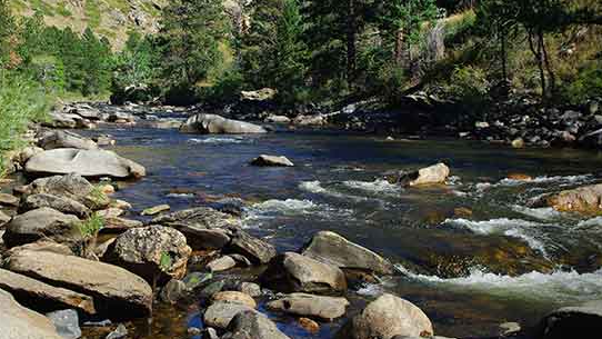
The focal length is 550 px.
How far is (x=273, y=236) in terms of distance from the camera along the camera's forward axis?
429 inches

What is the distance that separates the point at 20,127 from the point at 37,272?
621cm

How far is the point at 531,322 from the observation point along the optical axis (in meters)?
6.86

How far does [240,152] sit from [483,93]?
1660 cm

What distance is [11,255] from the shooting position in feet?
24.6

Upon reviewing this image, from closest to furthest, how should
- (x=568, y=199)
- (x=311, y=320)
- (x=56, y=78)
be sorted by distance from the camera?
(x=311, y=320), (x=568, y=199), (x=56, y=78)

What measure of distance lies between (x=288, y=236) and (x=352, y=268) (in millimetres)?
2327

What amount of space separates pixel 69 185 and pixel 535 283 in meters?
10.4

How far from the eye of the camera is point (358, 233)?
1107 cm

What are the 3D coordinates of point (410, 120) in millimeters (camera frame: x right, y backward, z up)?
(6814, -34022, 3037)

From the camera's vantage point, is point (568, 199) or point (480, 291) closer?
point (480, 291)

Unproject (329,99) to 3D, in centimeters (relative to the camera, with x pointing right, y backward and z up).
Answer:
(239, -4624, 590)

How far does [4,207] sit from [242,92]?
44413mm

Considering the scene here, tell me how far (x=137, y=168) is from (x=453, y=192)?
31.7 feet

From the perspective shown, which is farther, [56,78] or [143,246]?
[56,78]

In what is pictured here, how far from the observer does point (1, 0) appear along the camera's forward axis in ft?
170

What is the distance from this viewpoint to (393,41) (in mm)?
46521

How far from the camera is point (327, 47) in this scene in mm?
50130

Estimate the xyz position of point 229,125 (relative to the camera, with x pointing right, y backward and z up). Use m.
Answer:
(-4.27, -32.62, 2.64)

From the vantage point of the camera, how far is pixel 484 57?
1466 inches

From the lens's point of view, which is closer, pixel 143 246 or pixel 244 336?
pixel 244 336

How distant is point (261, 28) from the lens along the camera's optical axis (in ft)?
199

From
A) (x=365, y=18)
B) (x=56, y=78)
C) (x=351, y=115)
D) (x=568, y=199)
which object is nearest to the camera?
(x=568, y=199)
